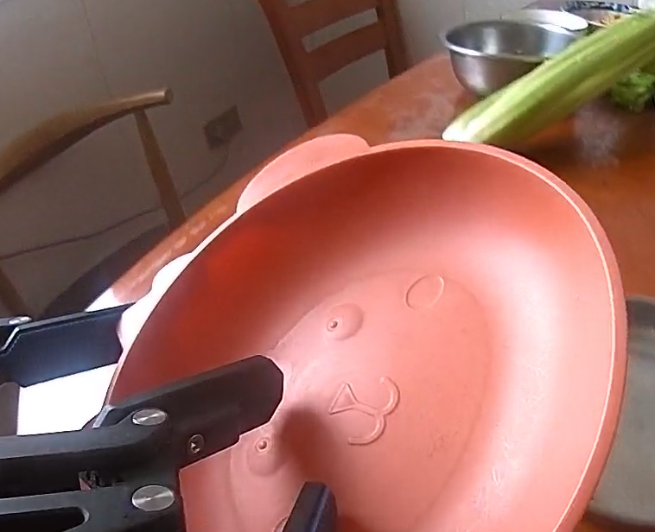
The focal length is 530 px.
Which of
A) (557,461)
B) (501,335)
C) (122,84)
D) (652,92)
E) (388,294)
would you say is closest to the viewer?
(557,461)

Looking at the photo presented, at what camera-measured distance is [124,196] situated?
108.8 centimetres

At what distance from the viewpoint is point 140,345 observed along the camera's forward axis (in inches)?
6.16

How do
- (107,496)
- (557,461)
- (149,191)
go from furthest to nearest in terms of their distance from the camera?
(149,191) > (557,461) > (107,496)

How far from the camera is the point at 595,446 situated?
8.3cm

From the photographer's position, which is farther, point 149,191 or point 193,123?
point 193,123

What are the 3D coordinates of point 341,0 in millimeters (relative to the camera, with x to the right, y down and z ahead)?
(6, -618, 1132)

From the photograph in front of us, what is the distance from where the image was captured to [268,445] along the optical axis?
144mm

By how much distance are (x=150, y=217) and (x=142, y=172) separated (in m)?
0.11

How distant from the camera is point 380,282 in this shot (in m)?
0.16

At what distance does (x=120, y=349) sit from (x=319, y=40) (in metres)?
1.15

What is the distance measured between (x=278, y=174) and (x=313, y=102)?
1.00m

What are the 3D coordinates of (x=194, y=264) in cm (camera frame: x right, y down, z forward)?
(-4.3, -0.1, 16.9)

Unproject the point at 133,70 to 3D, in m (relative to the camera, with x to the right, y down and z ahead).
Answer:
(-0.433, -0.433, 1.059)

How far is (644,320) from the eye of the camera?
0.853ft

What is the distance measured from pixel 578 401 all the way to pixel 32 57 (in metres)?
1.07

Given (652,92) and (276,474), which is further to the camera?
(652,92)

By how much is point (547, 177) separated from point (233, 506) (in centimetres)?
12.2

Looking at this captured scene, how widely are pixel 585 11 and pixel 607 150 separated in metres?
0.40

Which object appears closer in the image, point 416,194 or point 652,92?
point 416,194

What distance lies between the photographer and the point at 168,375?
0.16 meters

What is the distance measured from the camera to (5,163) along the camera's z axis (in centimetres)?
82.8

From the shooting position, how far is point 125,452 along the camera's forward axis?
8.8 centimetres
